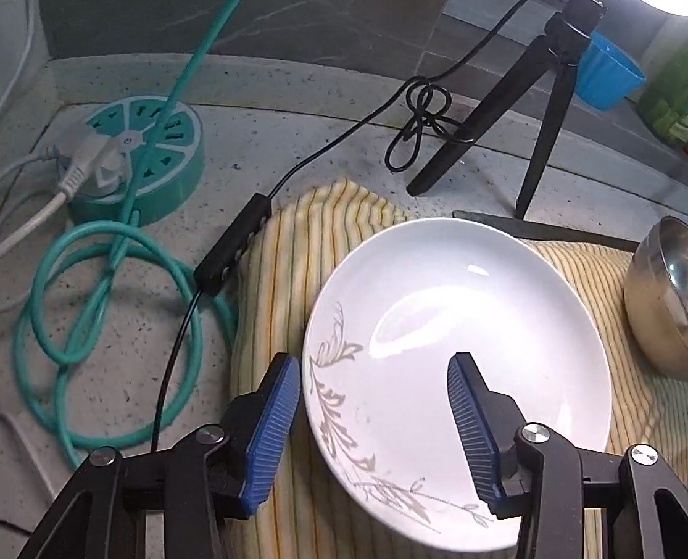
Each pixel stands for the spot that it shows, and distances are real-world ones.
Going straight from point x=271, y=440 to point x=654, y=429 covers 28.8 cm.
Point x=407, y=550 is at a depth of 14.4 cm.
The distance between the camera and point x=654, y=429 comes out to 19.9 cm.
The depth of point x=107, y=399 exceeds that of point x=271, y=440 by 8.7 cm.
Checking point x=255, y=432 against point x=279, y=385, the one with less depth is point x=255, y=432.
